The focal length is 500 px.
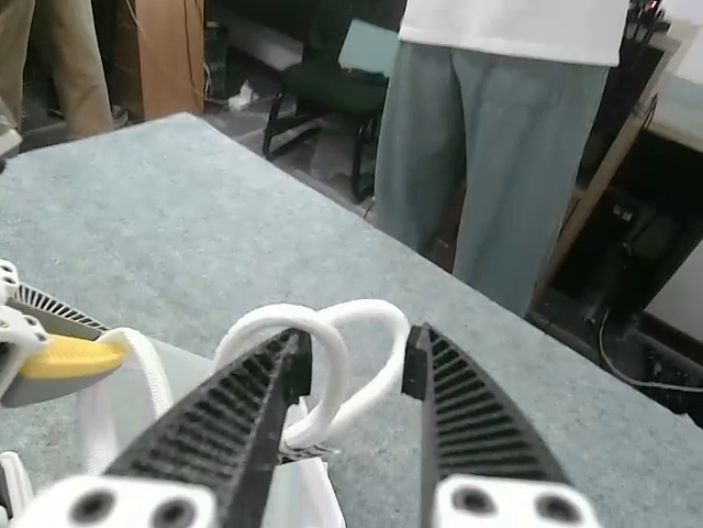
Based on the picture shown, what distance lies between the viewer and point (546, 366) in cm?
56.5

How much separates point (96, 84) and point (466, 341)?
1.533 metres

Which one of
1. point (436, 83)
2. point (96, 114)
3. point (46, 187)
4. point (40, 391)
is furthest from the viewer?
point (96, 114)

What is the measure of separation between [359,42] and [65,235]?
4.618ft

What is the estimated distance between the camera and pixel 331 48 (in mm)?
1882

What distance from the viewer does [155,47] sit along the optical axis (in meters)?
1.837

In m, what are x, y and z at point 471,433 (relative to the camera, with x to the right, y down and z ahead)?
(0.023, 0.032, 0.092)

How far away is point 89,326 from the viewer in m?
0.257

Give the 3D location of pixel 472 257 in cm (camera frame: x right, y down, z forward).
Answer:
(24.1, 0.0, 93.8)

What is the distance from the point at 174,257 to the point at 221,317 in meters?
0.111

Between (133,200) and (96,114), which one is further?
(96,114)

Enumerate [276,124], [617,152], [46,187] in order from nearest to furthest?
[46,187] < [617,152] < [276,124]

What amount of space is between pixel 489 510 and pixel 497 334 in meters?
0.541

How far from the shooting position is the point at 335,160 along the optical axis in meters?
2.019

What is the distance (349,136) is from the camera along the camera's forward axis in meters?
2.185

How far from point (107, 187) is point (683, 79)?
5.299 ft

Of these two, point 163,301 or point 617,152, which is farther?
point 617,152

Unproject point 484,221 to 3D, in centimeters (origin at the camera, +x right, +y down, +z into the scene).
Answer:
(24.8, -6.4, 88.3)

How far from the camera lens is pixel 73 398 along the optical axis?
435 millimetres

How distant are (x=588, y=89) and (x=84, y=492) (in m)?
0.799

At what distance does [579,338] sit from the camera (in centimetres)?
157.4

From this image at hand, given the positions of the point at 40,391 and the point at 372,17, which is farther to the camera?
the point at 372,17

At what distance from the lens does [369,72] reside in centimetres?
181.6
